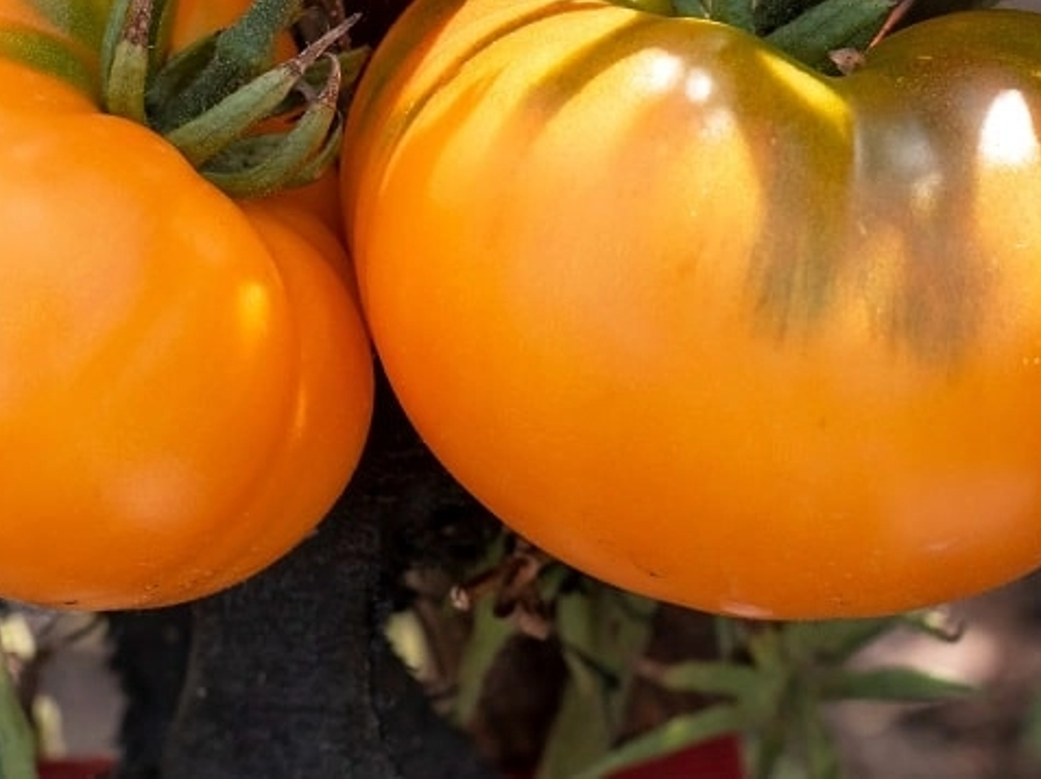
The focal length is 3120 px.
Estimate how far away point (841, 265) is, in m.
0.325
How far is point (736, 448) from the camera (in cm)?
32.4
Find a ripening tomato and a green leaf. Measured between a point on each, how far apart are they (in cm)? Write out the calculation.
Ripening tomato: at (775, 282), depth ≈ 32.4 cm
Green leaf: at (891, 686), depth ≈ 45.8 cm
Gap in the image plane ≈ 7.6 cm
Depth gap = 45.8 - 32.4 = 13.4 cm
Distance = √(gap in the image plane² + depth gap²) = √(7.6² + 13.4²) = 15.4 cm
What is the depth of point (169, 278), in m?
0.338
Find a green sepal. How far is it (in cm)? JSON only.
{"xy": [140, 22], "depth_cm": 35.5}
